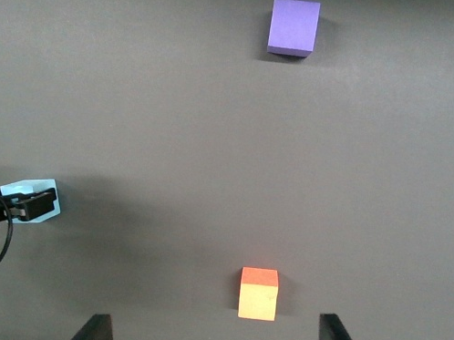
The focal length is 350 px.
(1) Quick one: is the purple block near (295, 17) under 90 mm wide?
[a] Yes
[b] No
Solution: [a]
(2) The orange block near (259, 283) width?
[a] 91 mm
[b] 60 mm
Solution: [b]
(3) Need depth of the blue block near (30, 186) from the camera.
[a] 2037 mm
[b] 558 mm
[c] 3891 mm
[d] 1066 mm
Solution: [b]
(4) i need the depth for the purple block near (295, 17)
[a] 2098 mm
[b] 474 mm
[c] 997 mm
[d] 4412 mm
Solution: [b]
